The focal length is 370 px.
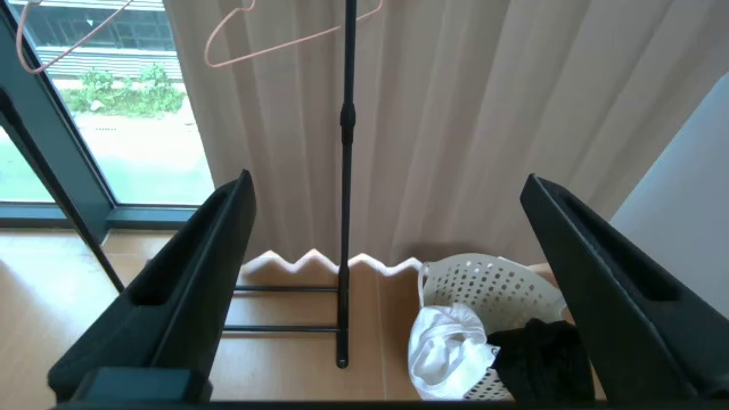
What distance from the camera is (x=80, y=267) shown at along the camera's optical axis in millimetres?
1407

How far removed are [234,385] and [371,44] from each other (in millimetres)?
1083

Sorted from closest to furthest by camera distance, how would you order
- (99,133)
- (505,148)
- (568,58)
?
(568,58) < (505,148) < (99,133)

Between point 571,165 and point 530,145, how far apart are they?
179 millimetres

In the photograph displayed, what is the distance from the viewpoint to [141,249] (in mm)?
1473

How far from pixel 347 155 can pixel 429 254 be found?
0.751 metres

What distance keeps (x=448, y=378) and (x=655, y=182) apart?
0.926m

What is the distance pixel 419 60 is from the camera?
3.095ft

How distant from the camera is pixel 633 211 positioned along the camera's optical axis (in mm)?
1266

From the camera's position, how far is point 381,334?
1.325 meters

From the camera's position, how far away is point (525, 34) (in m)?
0.883

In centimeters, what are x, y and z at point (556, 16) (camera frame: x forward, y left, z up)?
(85.4, -44.7, 44.0)

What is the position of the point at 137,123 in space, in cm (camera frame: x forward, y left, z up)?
(134.4, 82.8, 30.2)

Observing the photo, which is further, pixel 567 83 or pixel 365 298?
pixel 365 298

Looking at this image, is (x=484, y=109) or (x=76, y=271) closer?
(x=484, y=109)

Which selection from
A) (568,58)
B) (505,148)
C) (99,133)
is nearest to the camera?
(568,58)

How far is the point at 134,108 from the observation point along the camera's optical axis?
1.302 metres

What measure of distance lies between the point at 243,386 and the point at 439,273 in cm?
71.1

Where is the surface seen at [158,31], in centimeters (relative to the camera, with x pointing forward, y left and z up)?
(111.6, 62.3, 53.2)

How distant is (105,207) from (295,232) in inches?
33.61

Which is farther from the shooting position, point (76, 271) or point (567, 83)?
point (76, 271)

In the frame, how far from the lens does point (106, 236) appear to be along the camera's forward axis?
59.30 inches

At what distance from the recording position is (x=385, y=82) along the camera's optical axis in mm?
1013
